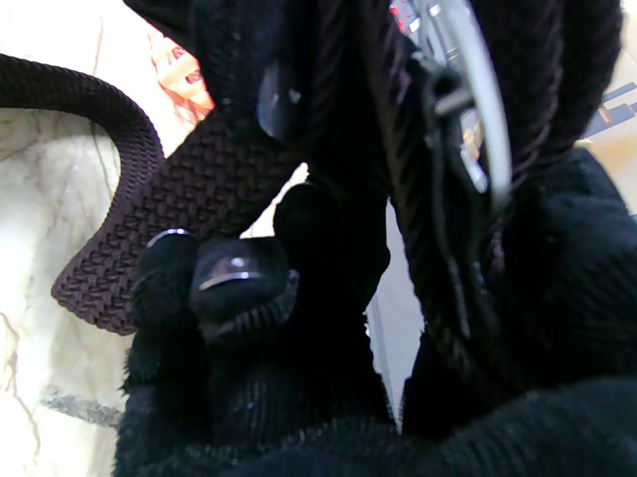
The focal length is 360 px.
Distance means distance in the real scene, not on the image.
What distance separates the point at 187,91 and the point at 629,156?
42.1 centimetres

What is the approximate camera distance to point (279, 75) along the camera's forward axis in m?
0.062

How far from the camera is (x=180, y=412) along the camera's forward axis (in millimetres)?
81

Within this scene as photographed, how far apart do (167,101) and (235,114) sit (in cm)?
26.7

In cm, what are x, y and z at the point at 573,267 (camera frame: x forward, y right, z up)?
(6.0, 4.4, -0.5)

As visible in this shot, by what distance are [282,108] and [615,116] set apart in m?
0.452

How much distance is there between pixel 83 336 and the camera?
0.178 meters

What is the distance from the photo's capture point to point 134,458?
0.250 ft

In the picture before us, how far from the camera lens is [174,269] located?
0.278 feet

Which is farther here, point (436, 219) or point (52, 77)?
point (52, 77)

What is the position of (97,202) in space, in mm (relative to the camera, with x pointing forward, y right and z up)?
(210, -126, 21)

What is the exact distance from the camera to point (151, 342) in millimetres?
89

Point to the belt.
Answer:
(132, 198)

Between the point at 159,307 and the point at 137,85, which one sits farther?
the point at 137,85

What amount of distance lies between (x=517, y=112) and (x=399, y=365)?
40.9 centimetres

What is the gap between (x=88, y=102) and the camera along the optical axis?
0.701 feet

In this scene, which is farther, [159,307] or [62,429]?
[62,429]

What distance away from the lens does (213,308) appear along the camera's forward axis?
7.7 centimetres
